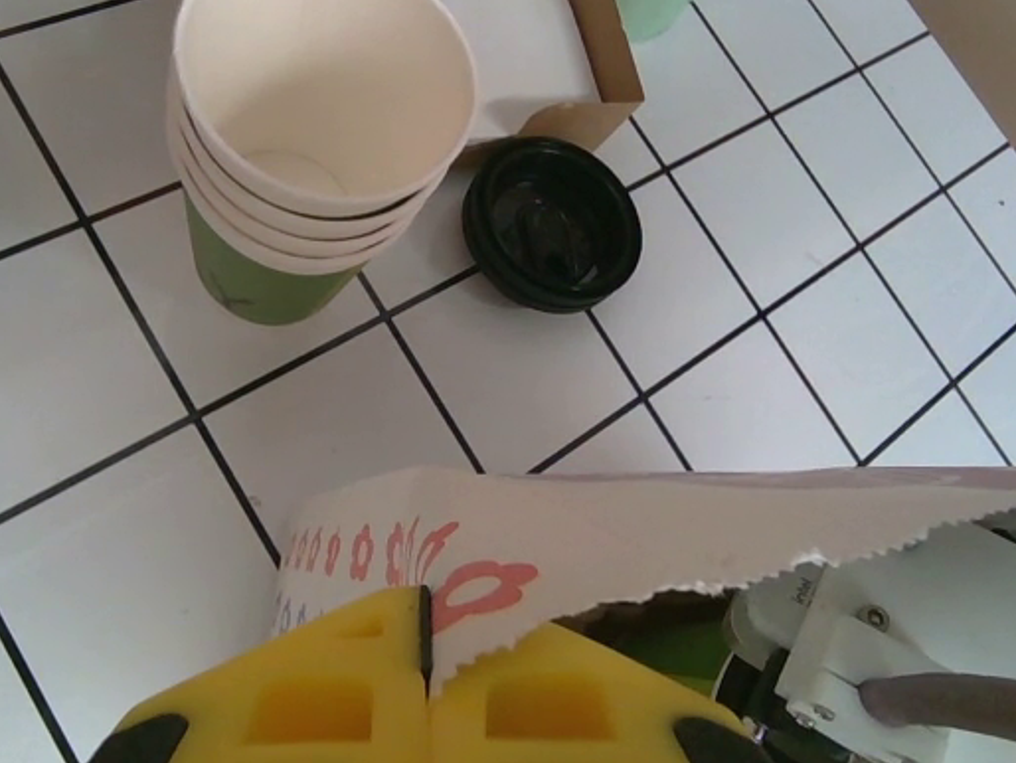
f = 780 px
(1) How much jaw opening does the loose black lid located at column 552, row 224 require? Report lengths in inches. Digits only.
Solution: 3.6
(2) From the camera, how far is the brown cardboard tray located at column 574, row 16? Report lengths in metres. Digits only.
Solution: 0.428
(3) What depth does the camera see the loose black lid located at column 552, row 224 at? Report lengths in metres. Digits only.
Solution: 0.399
